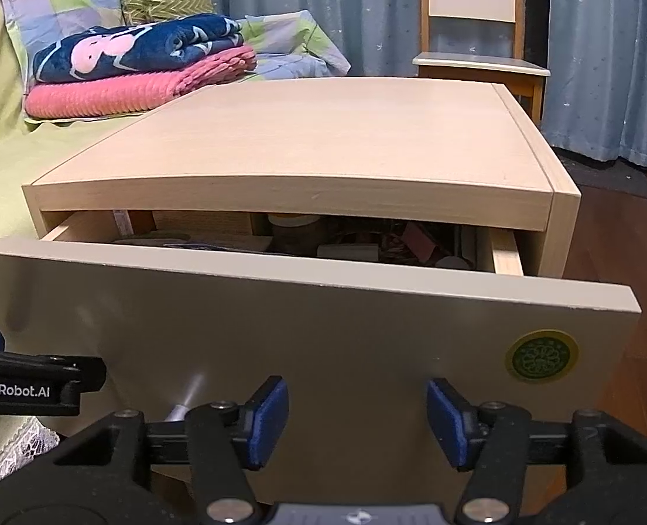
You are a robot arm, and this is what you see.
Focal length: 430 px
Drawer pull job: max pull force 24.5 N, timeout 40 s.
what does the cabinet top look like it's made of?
Light wood or wood-look board

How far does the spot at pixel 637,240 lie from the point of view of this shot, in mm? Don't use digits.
one thousand thirty-five millimetres

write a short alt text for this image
A robot gripper faces a partly open drawer in a light wood cabinet beside a bed.

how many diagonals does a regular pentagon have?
A regular pentagon has five diagonals.

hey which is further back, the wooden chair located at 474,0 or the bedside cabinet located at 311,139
the wooden chair

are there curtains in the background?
Yes, blue ones

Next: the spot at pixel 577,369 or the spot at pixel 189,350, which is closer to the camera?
the spot at pixel 577,369

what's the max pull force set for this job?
The max pull force is 24.5 N.

